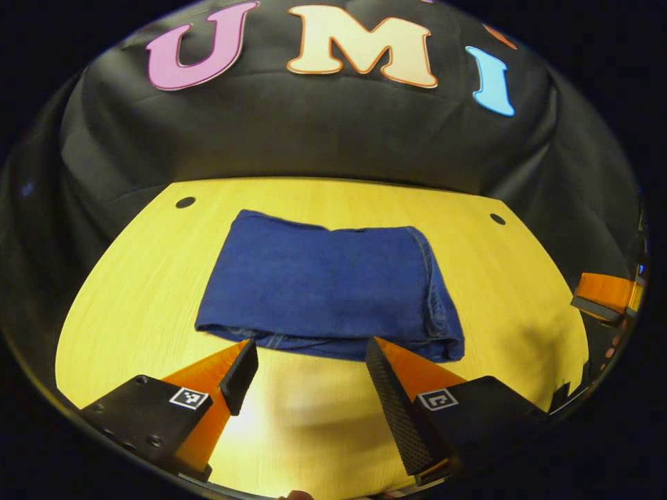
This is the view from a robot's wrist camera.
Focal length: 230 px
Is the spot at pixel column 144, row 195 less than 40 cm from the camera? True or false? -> False
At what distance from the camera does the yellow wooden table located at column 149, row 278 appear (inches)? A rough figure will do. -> 11 in
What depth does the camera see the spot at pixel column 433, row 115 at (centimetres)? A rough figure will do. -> 39 cm
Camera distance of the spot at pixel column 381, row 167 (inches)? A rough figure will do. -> 20 in
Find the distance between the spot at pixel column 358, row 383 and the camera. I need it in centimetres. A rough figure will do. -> 20 cm
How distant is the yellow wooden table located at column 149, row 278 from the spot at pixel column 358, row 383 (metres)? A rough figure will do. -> 0.37 m
